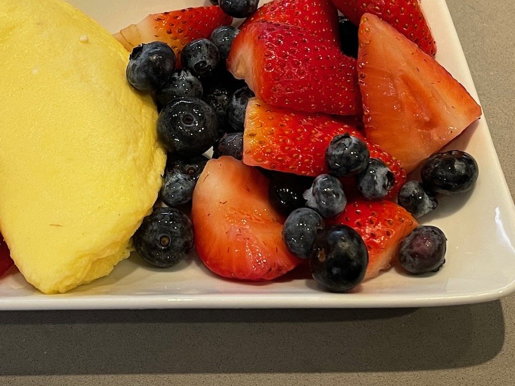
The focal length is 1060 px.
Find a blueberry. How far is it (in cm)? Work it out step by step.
Location: (338, 258)
Edge pixels: (338, 225), (338, 291)
Apparent size = 291 - 225 = 66 px
Real size ≈ 1.9 cm
Distance = focal length * real size / apparent size = 1060 * 1.9 / 66 = 30.5 cm
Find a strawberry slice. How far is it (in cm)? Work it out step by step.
Location: (303, 142)
Edge pixels: (245, 127), (406, 171)
Apparent size = sqrt((406 - 245)^2 + (171 - 127)^2) = 167 px
Real size ≈ 5.1 cm
Distance = focal length * real size / apparent size = 1060 * 5.1 / 167 = 32.4 cm
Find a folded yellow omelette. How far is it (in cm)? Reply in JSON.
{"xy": [50, 124], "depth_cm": 33.2}
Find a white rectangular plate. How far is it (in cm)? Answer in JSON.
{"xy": [137, 281], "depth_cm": 31.4}
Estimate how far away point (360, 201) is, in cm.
32.0
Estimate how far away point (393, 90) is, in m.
0.333
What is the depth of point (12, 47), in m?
0.354
